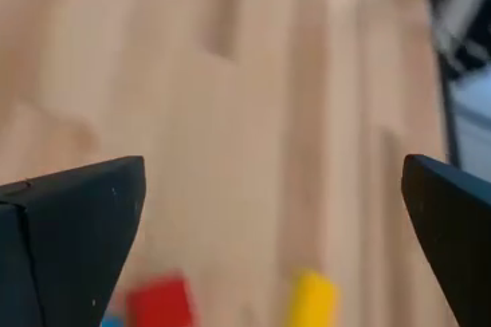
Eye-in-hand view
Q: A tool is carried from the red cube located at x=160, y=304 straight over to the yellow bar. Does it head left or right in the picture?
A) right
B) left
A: A)
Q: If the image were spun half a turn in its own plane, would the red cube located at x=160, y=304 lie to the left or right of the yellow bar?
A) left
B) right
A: B)
